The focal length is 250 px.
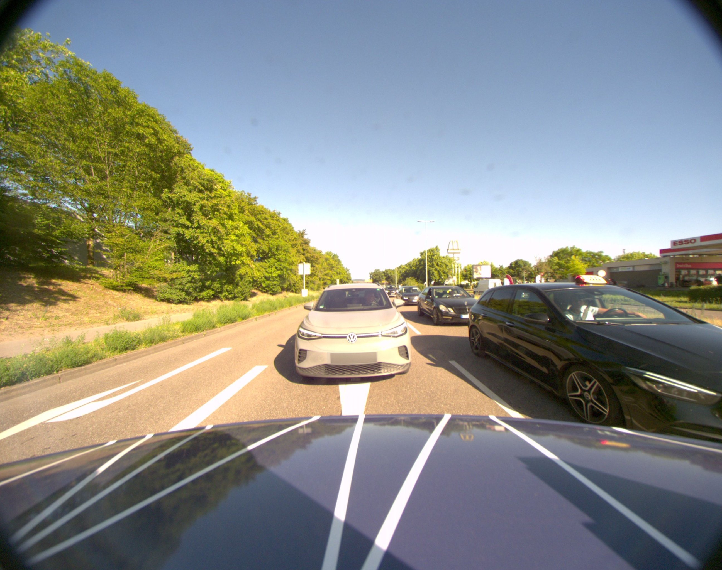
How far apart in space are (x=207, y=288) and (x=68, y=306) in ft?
23.0

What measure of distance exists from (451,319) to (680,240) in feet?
123

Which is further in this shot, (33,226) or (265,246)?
(265,246)

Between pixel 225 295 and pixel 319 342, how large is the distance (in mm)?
18362

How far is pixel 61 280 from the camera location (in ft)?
38.6

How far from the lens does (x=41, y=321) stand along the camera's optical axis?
8.63 m

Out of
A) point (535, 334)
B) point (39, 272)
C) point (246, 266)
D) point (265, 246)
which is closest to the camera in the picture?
point (535, 334)

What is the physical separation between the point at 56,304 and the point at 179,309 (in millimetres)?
4695

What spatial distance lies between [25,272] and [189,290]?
598 centimetres

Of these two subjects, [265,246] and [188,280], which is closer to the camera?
[188,280]

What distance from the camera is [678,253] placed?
3325 cm

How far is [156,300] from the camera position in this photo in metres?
13.8

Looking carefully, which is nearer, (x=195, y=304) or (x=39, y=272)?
(x=39, y=272)

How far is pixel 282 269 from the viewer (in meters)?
30.3

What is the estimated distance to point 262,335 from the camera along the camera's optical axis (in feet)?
30.9

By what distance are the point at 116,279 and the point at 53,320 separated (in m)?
4.96

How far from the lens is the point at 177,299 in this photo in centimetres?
1440

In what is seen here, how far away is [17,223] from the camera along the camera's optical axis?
31.0 ft

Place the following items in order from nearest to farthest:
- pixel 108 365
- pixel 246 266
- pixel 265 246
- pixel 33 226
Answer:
pixel 108 365, pixel 33 226, pixel 246 266, pixel 265 246

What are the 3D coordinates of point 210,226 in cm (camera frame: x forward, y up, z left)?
(1361, 330, 818)

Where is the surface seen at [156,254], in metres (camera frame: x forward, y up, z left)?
(16.47, 2.14, 13.41)

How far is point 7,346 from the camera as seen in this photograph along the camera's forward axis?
686 centimetres

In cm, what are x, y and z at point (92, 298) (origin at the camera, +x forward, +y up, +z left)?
(1133, -49, 1209)
